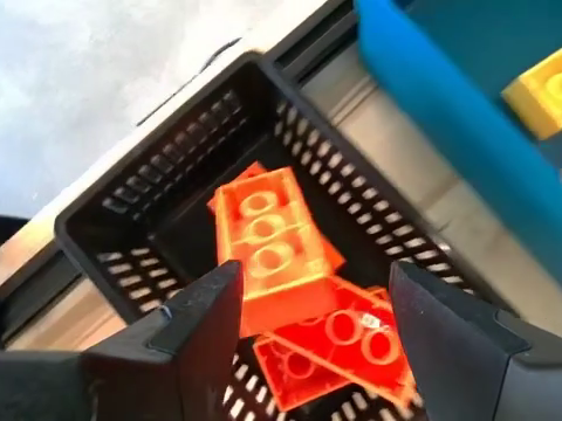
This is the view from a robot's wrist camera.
[request] Measure the sideways offset of the orange-red studded plastic brick at 267,244 from the jaws.
[reply] 1.8 centimeters left
[request] In the direction the gripper is pointing, how far off is the orange-red studded plastic brick at 267,244?
[reply] roughly 3.6 centimeters
